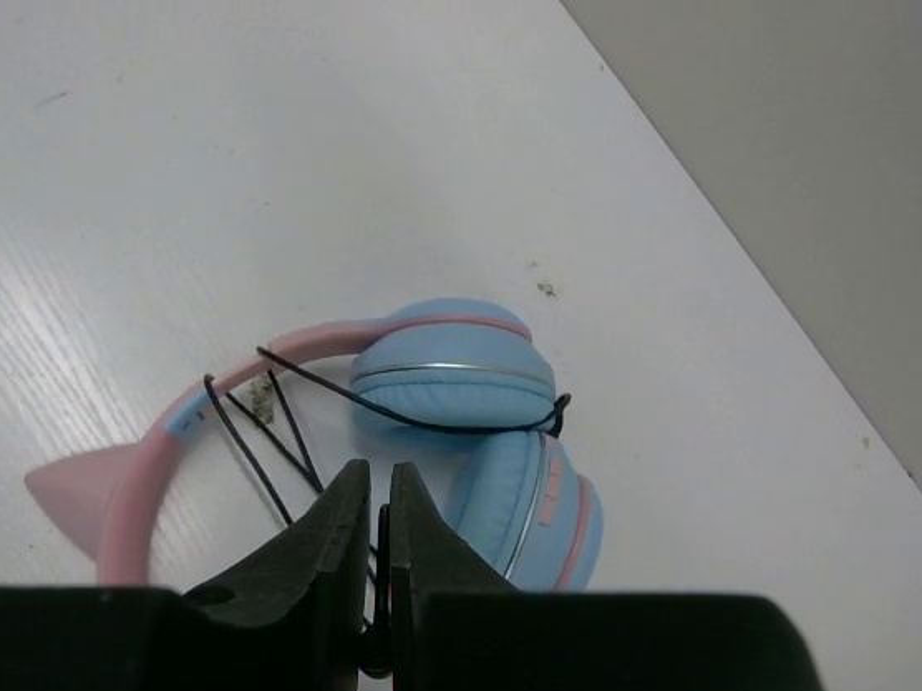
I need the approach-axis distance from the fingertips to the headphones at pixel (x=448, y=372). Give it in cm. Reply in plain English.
For the fingertips to be even with the headphones at pixel (x=448, y=372), the arm must advance 8.5 centimetres.
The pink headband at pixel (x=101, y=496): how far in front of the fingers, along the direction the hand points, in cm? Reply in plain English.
The forward distance from the fingertips along the approach axis to the pink headband at pixel (x=101, y=496) is 5.7 centimetres.
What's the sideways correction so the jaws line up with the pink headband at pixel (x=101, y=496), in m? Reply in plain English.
The arm's lateral step to align the jaws with the pink headband at pixel (x=101, y=496) is 0.120 metres left.
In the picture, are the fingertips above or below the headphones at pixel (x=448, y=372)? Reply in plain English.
In the picture, the fingertips are below the headphones at pixel (x=448, y=372).
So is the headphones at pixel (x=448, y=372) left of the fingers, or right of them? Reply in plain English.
Horizontally, the headphones at pixel (x=448, y=372) is offset from the gripper to the right.
